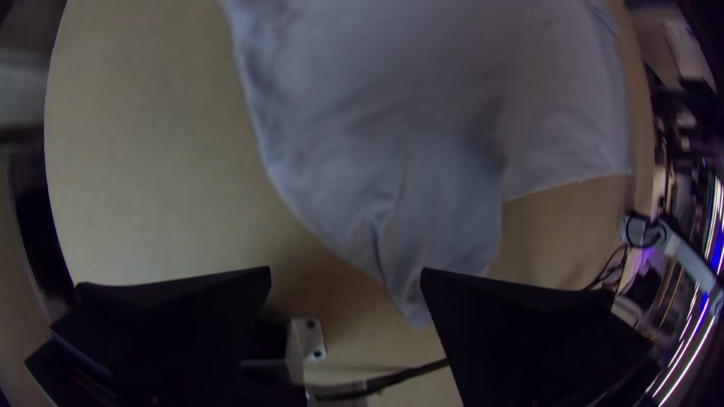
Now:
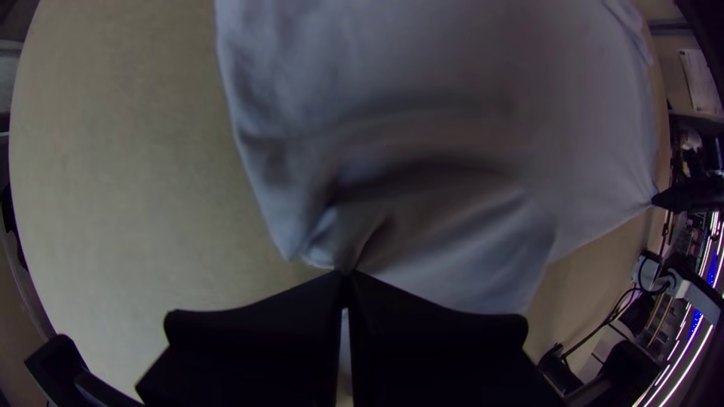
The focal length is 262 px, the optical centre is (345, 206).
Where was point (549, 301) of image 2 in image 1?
[520, 244]
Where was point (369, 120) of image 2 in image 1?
[339, 98]
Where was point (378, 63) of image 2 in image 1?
[343, 62]
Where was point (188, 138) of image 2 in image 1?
[220, 118]
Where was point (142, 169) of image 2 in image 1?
[185, 142]
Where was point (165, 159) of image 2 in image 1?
[204, 134]
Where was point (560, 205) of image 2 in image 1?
[507, 153]
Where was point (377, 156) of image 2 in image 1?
[346, 120]
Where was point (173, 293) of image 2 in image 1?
[205, 234]
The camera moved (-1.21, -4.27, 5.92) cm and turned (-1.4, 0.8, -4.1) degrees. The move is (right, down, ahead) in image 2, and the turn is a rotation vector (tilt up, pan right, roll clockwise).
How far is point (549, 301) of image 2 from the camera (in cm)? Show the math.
Same point in image 1: (520, 244)
Lens distortion: too large to triangulate
Depth ≈ 18.0 cm
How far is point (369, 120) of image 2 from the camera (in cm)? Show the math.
Same point in image 1: (339, 98)
Lens distortion: too large to triangulate
Depth ≈ 11.8 cm
